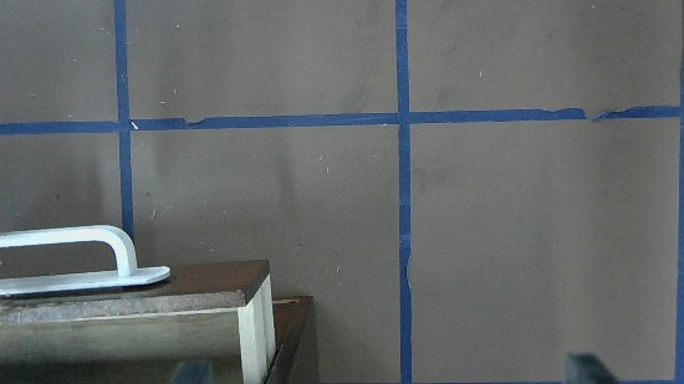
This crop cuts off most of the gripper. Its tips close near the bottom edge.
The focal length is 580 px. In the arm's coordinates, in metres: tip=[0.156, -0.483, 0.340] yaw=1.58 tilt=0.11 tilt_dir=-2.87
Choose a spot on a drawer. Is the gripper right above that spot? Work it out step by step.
Drawer: pixel (101, 343)
Spot straight below the gripper: (370, 231)
Offset right in the image ≈ -0.184 m
Offset up in the image ≈ -0.057 m
Image right, in the arm's axes = (cos(yaw), sin(yaw)) = (cos(1.58), sin(1.58)) = (-0.009, 1.000)
Image up, in the arm's axes = (-sin(yaw), cos(yaw)) = (-1.000, -0.009)
Move = offset right × image right + offset up × image up = -0.184 × (-0.009, 1.000) + (-0.057) × (-1.000, -0.009) = (0.059, -0.183) m
Goal = tip + move = (0.156, -0.483) + (0.059, -0.183) = (0.215, -0.666) m
Length of the move = √(0.059² + (-0.183)²) = 0.192 m
Lined up (within 0.02 m)? 0.192 ≥ 0.02, so no
